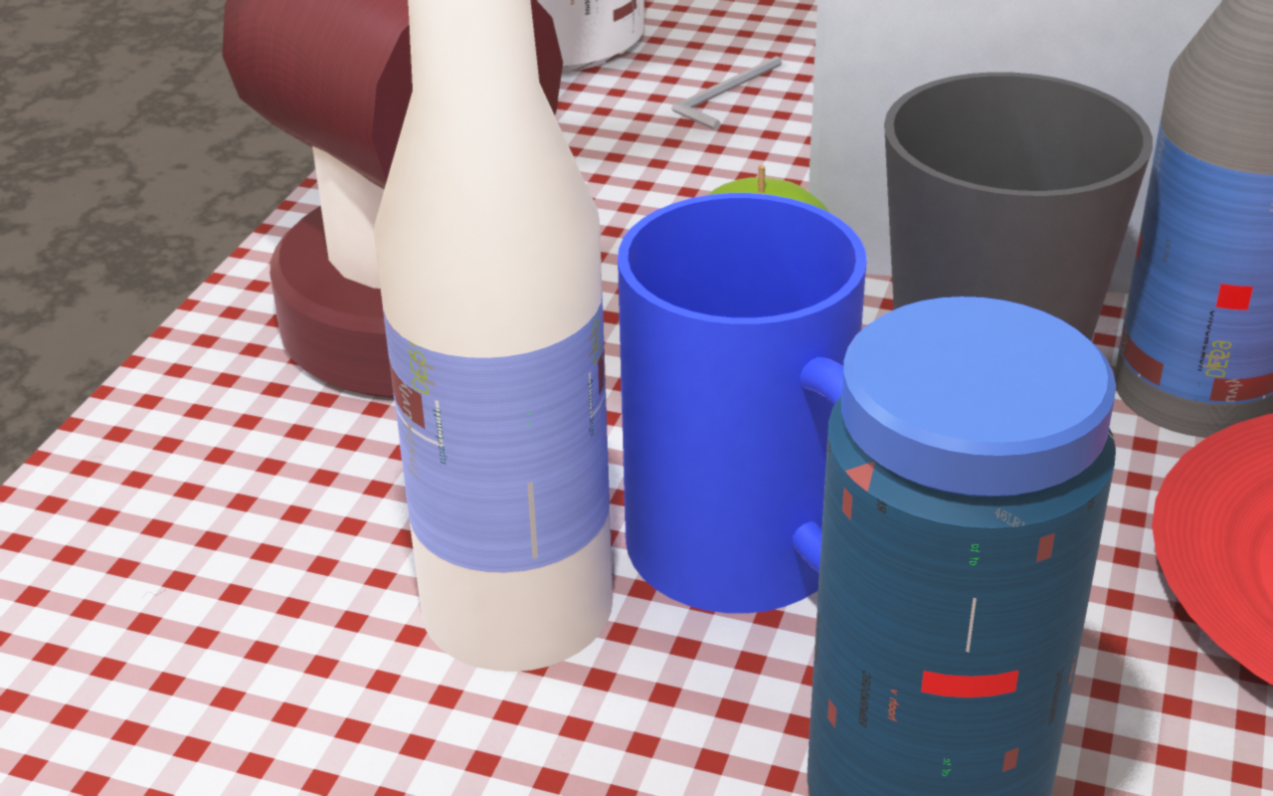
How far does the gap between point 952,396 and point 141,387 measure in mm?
361

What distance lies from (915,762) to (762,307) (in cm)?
17.5

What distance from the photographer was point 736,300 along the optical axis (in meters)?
0.546

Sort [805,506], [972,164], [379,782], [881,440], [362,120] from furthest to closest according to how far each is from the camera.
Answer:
[972,164] → [362,120] → [805,506] → [379,782] → [881,440]

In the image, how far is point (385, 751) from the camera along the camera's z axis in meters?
0.490

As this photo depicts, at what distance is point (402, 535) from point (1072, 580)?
0.247 m

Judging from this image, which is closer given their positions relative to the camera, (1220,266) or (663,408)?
(663,408)

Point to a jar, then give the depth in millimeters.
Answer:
(957, 550), 378 millimeters

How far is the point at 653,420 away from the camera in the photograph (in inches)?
19.78

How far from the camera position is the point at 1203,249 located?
56.0 cm

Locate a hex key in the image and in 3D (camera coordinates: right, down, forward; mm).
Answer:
(718, 90), at (39, -147, 817)

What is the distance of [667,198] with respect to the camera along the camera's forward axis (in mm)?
741

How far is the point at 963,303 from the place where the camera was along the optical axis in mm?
408

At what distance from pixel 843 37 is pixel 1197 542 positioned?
225 mm

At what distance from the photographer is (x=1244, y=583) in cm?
52.8

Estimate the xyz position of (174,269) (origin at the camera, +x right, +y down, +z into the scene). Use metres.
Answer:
(-0.655, -0.183, 2.433)

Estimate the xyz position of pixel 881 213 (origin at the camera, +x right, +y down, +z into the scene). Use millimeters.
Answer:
(96, -72, 672)

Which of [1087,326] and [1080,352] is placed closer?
[1080,352]

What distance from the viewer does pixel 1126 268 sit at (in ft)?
2.193
